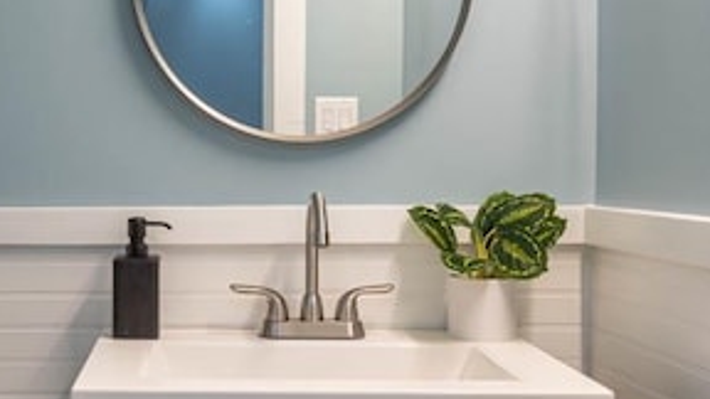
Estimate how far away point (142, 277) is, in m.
1.487
